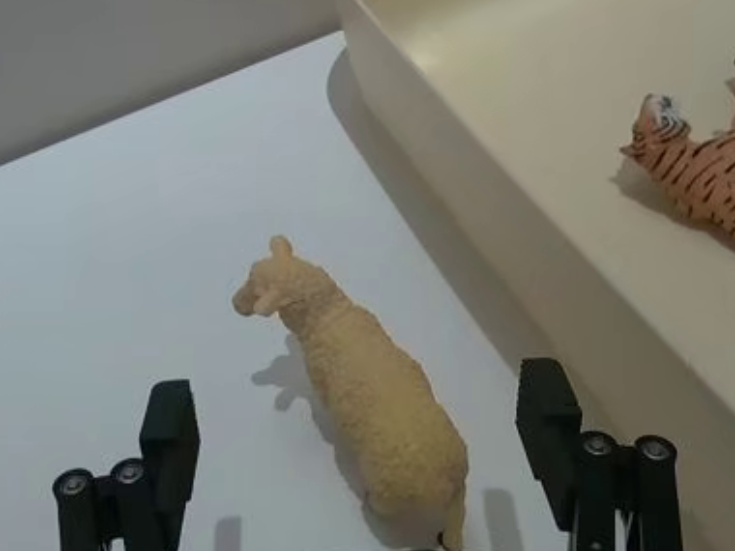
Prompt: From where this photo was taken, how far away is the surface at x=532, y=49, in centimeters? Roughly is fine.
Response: 35 cm.

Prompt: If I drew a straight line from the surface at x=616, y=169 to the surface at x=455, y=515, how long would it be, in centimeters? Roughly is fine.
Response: 16 cm.

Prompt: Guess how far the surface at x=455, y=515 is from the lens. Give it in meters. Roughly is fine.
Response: 0.21 m.

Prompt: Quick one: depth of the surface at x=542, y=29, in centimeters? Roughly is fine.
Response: 36 cm.

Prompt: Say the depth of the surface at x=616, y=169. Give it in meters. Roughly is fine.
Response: 0.30 m.

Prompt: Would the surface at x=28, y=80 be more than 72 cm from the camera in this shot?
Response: No.

